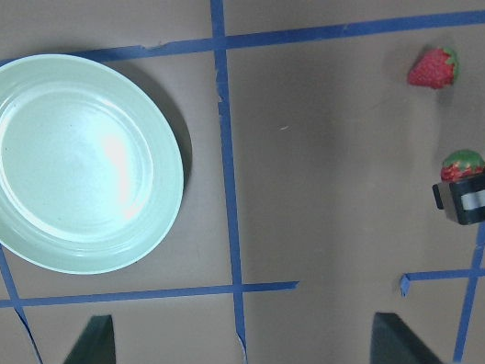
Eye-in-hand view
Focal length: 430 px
> camera to the strawberry located at (x=435, y=71) distance pls
In cm, please. No need to be exact. Just the number.
32
> How far back from the lens is the plate located at (x=68, y=160) in cm? No need to be exact. Just the number.
38
> State the up/down offset of the plate located at (x=68, y=160) from the gripper's pointing line in the gripper's own frame. In cm, please. No need to be exact.
up: 4
> Which side would I find the strawberry located at (x=435, y=71) on relative to my fingers, left or right?
right
> To aim the TCP right at the strawberry located at (x=435, y=71), is that up or down in the image?
up
